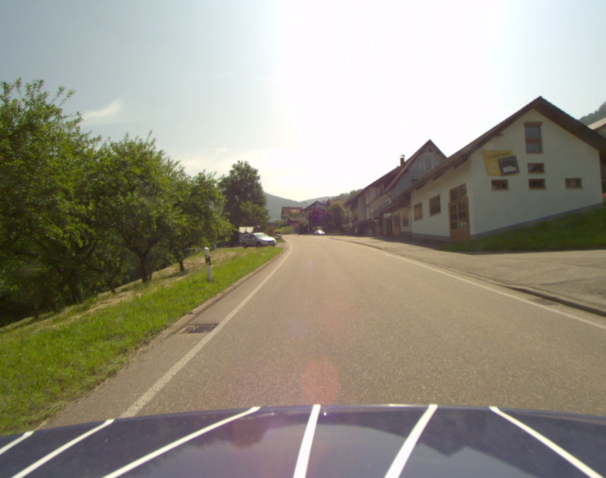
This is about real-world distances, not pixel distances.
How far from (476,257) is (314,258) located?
845 centimetres

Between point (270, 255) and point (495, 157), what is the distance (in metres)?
15.5

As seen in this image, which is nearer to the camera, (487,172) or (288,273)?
(288,273)

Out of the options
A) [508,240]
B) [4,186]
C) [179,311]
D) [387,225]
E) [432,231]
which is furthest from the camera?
[387,225]

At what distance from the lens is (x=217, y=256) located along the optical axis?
103 feet

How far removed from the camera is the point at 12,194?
897 cm

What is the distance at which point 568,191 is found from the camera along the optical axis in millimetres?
21205

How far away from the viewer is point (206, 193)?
15.9 meters

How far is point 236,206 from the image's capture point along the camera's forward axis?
3040 inches

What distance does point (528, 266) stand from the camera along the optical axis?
11109mm

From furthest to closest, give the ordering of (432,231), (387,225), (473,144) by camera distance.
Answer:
1. (387,225)
2. (432,231)
3. (473,144)

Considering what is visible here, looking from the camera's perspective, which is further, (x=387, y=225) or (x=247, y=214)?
(x=247, y=214)

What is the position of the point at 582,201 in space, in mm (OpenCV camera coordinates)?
(17911, -2411, 21165)

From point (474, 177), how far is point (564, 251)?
809 centimetres

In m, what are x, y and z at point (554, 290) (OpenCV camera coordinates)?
(5.88, 1.19, 7.76)

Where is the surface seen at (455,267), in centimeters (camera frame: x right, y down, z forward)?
(587, 110, 1292)

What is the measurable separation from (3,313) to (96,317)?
36.3 m

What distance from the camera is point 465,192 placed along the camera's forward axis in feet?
74.3

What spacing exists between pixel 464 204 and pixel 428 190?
14.1 ft

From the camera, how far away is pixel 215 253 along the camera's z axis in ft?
111

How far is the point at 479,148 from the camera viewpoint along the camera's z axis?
20.5 metres

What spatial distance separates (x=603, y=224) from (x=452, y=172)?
10.00 m

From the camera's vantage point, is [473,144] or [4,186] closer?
[4,186]
